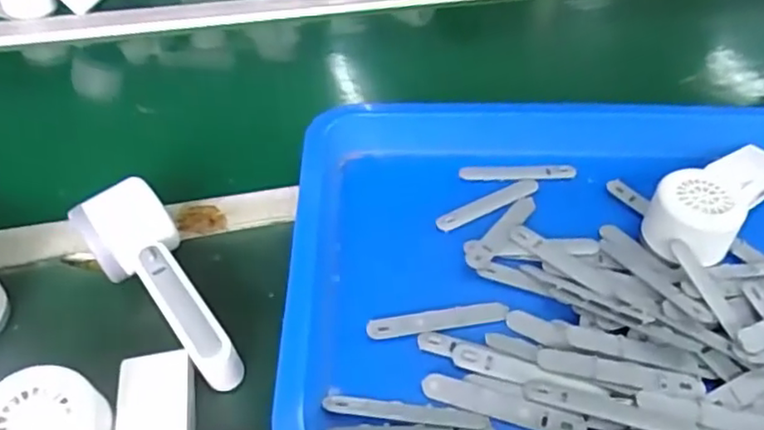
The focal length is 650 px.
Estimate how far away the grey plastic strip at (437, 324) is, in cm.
42.3
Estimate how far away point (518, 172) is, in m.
0.528
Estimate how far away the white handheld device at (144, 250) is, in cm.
41.3
